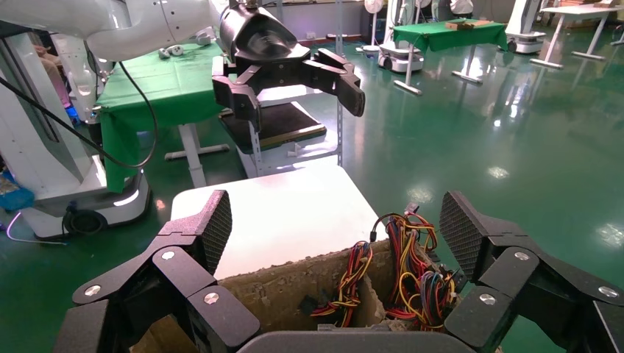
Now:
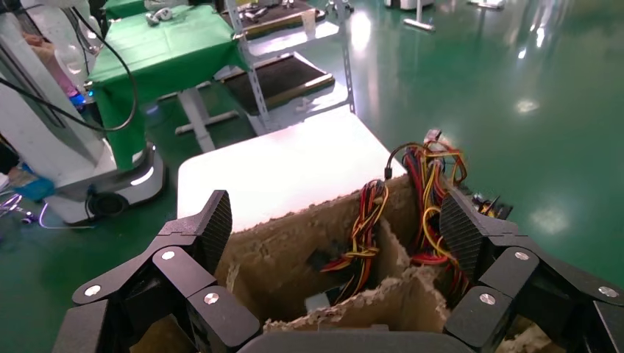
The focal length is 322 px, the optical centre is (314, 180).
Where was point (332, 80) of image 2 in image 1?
[324, 130]
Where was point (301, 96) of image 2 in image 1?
[293, 141]
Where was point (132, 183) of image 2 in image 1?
[114, 204]
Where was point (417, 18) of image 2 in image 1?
[406, 81]
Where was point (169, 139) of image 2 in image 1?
[157, 163]
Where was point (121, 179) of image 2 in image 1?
[104, 199]
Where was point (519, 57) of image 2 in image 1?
[494, 128]
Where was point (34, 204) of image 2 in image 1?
[5, 213]
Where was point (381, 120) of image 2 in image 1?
[364, 171]
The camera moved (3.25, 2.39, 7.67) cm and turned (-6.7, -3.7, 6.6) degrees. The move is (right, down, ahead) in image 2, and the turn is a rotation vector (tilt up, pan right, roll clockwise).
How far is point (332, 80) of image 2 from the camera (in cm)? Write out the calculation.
In image 1: (324, 130)
Lens distortion: small
Corrected for the turn = (324, 130) rotated by (6.7, 3.7, -6.6) degrees = (337, 88)
Parallax in y = 88 - 80 = 8 px, too small to triangulate
Depth ≈ 173.3 cm
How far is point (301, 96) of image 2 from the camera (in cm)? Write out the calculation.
In image 1: (293, 141)
Lens distortion: small
Corrected for the turn = (293, 141) rotated by (6.7, 3.7, -6.6) degrees = (307, 104)
Parallax in y = 104 - 96 = 8 px, too small to triangulate
Depth ≈ 171.3 cm
